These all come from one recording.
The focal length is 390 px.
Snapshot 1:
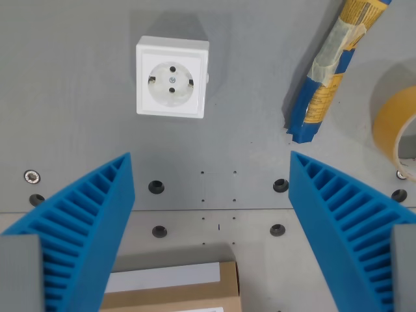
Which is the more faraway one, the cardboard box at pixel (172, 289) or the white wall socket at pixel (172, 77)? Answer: cardboard box
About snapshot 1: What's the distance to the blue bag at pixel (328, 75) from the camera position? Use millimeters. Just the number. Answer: 354
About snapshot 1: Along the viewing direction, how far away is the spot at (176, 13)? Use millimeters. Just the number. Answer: 364
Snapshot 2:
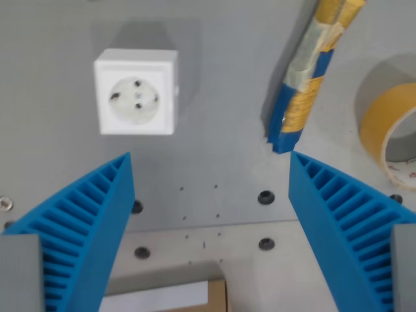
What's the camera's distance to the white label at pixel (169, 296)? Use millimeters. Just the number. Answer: 452
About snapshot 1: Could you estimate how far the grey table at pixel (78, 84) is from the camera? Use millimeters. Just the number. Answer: 392
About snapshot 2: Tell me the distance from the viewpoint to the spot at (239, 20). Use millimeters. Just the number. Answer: 341
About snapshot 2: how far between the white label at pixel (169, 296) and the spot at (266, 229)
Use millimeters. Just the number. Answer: 135
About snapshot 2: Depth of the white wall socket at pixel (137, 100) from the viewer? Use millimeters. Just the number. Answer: 336
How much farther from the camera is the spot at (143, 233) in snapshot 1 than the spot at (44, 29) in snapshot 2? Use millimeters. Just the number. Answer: 128
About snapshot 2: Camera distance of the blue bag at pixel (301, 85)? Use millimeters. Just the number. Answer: 328
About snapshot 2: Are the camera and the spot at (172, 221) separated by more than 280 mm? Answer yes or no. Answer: yes
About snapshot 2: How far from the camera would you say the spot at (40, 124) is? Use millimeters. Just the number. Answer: 380
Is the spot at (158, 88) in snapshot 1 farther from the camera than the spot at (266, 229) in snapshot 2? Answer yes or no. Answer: no
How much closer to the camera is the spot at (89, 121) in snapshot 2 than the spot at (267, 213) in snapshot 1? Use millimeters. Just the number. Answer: 80
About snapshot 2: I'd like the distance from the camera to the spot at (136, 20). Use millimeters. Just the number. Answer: 341
